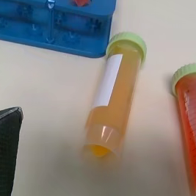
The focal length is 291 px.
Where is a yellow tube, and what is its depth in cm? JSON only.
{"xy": [111, 101], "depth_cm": 19.1}
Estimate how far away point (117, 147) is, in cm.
18.0
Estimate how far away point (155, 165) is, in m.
0.194
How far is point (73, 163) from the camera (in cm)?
18.5
